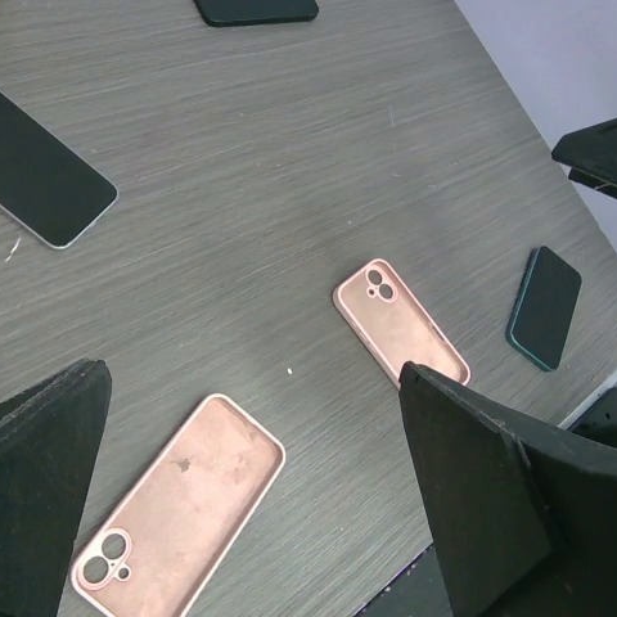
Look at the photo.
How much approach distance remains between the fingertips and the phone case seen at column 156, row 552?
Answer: 0.5 inches
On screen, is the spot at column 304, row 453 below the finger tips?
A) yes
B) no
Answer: A) yes
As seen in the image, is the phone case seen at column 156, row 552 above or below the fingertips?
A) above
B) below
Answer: B) below
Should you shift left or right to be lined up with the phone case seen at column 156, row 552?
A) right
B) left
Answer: B) left
